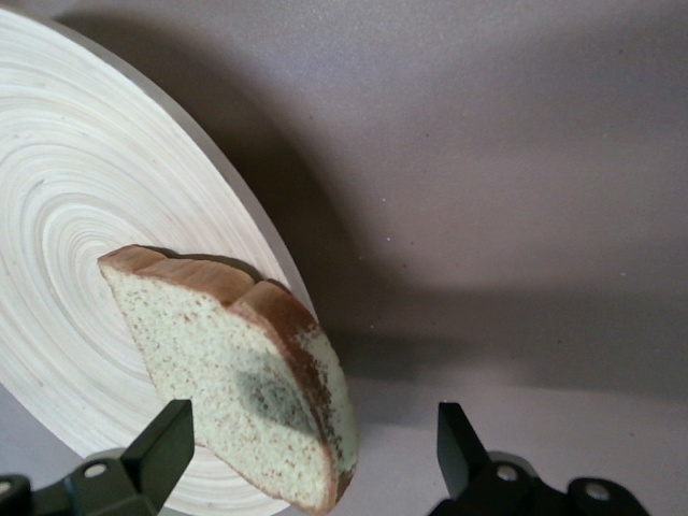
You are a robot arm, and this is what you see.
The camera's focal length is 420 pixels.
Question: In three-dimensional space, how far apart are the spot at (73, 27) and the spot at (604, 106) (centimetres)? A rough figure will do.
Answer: 22cm

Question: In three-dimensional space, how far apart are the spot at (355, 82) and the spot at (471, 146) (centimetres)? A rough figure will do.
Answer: 5cm

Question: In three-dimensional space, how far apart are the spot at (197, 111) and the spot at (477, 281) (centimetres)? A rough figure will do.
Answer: 14cm

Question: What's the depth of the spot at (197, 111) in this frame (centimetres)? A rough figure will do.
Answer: 18cm

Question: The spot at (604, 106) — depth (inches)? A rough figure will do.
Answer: 5in

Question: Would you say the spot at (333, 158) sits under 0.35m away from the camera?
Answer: yes

